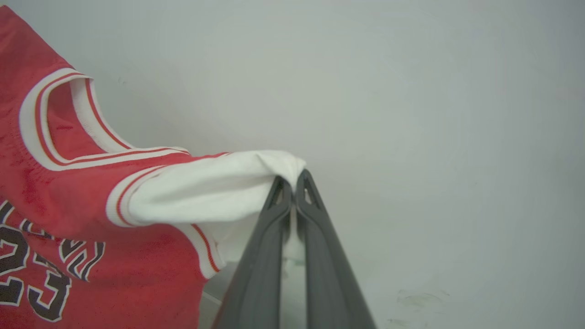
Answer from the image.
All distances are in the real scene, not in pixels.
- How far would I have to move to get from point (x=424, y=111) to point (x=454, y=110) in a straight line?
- 3.9 cm
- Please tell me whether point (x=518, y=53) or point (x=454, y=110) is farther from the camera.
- point (x=454, y=110)
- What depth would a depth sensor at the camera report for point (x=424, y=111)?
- 32.8 cm
